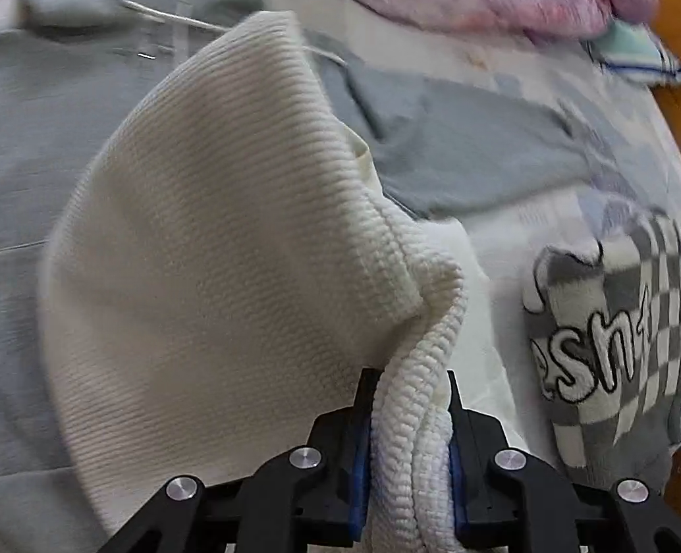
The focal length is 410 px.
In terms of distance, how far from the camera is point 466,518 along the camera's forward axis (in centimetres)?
6.2

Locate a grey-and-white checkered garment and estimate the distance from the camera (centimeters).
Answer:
[612, 343], 30.0 centimeters

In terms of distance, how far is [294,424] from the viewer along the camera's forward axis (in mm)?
135

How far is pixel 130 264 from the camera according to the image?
0.426ft

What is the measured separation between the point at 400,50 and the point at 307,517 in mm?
466

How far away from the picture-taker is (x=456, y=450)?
3.18 inches

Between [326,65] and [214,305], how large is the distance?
304mm

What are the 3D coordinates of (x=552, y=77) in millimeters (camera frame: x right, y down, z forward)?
(355, -352, 566)

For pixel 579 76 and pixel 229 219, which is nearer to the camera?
pixel 229 219

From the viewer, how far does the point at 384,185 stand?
333mm

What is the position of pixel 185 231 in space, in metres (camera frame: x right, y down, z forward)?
(-0.049, -0.014, 0.120)

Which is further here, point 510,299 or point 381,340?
point 510,299

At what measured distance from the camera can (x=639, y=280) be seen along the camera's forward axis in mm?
302

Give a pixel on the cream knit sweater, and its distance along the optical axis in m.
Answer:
[223, 251], 0.120 m

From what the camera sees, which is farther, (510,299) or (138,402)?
(510,299)

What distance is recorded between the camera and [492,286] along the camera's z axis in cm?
35.8

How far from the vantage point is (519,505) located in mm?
61

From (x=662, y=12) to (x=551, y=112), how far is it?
0.89 meters

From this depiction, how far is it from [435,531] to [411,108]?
0.39 m
